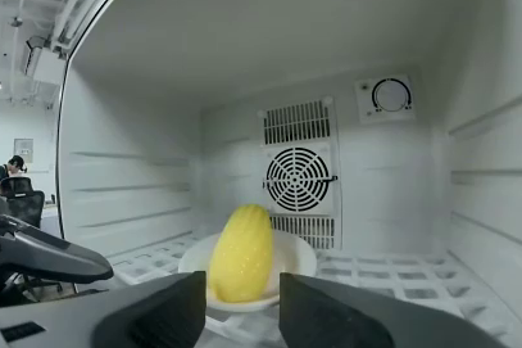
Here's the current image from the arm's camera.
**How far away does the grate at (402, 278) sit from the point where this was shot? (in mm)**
127 mm

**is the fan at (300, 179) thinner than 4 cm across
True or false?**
False

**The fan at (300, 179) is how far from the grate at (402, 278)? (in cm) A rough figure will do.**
15 cm

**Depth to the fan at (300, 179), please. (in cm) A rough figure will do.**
23 cm

